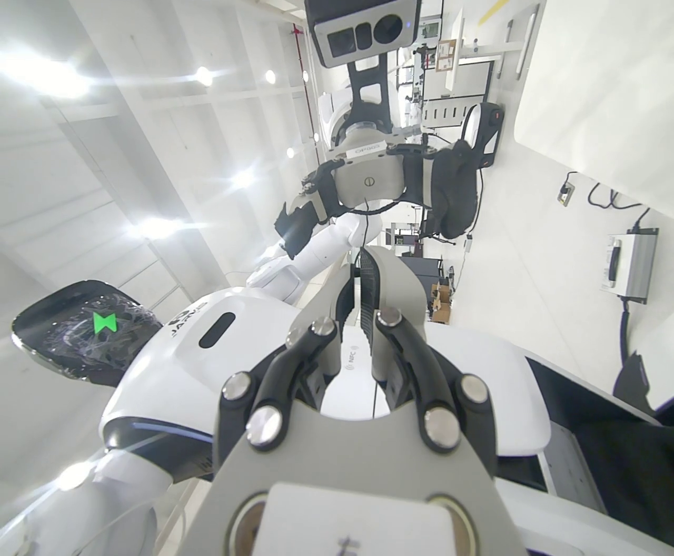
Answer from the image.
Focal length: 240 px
Tell me if the spot at (463,257) is farther away than the spot at (452,226).

Yes

Tell me if the spot at (277,144) is farther away than the spot at (83,490).

Yes

Tell me if the spot at (427,113) is farther away than the spot at (298,47).

No

What's the camera depth reading for the spot at (126,236)? Report lengths in m.

Approx. 3.34 m

